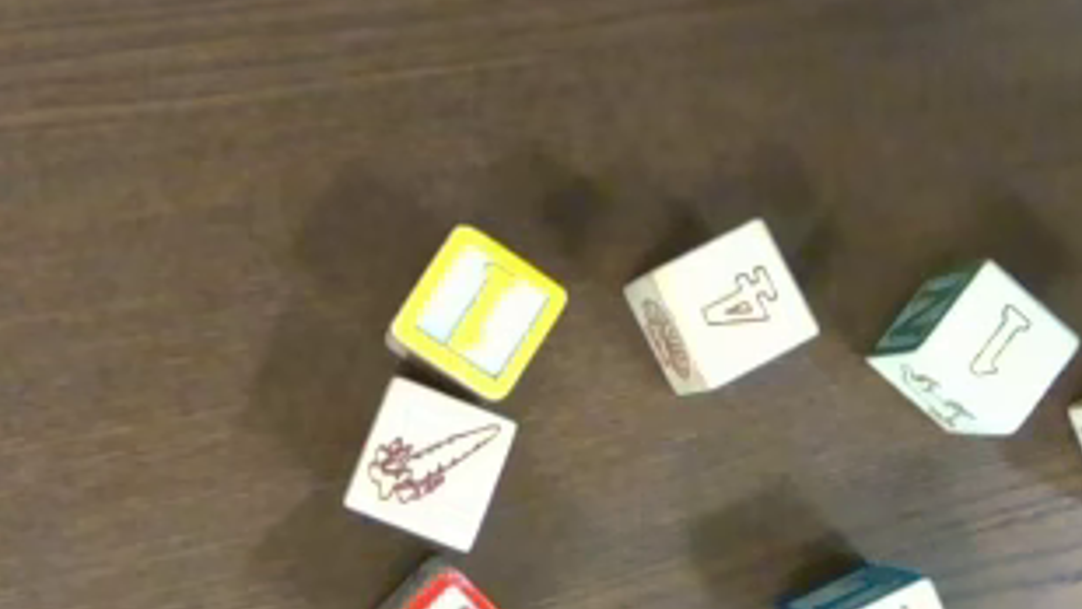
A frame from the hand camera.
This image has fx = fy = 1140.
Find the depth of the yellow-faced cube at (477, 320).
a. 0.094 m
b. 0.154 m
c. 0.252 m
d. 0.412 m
c.
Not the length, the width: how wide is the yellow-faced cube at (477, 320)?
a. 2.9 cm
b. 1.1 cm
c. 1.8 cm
a.
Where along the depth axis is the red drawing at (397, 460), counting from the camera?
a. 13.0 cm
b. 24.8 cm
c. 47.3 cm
b.
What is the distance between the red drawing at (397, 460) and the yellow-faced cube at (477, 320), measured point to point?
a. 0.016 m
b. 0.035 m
b.
